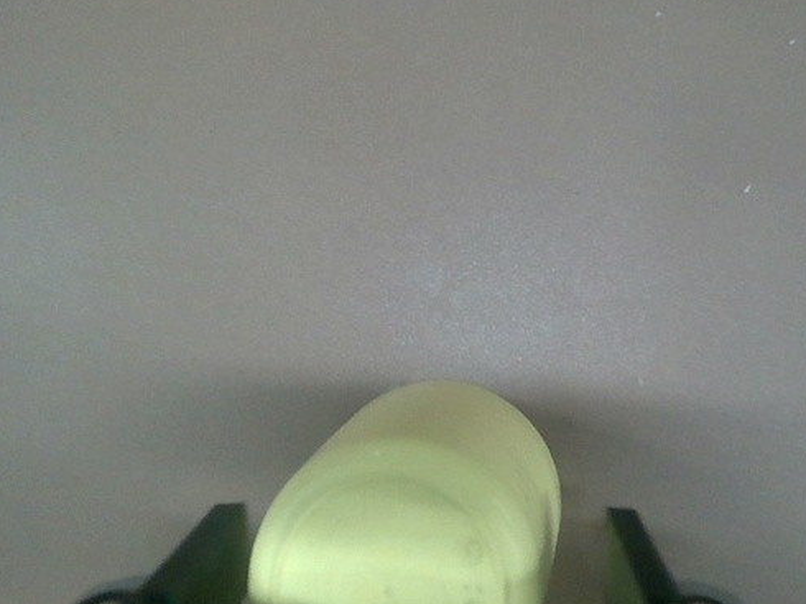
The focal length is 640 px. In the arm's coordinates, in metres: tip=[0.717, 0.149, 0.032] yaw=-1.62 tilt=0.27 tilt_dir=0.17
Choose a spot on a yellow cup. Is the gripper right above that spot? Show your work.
Yellow cup: at (408, 548)
Going straight down, the gripper lands at: (432, 527)
Gap right in the image ≈ 0.002 m
Gap up in the image ≈ 0.006 m, after correcting for the viewing angle (in raw pixels, the point is below the landing spot)
Image right, in the arm's axes = (cos(yaw), sin(yaw)) = (cos(-1.62), sin(-1.62)) = (-0.049, -0.999)
Image up, in the arm's axes = (-sin(yaw), cos(yaw)) = (0.999, -0.049)
Move = gap right * image right + gap up * image up = 0.002 * (-0.049, -0.999) + 0.006 * (0.999, -0.049) = (0.006, -0.002) m
Goal = tip + move = (0.717, 0.149) + (0.006, -0.002) = (0.723, 0.147) m
Length of the move = sqrt(0.006^2 + (-0.002)^2) = 0.006 m
Lined up (within 0.02 m)? 0.006 < 0.02, so yes
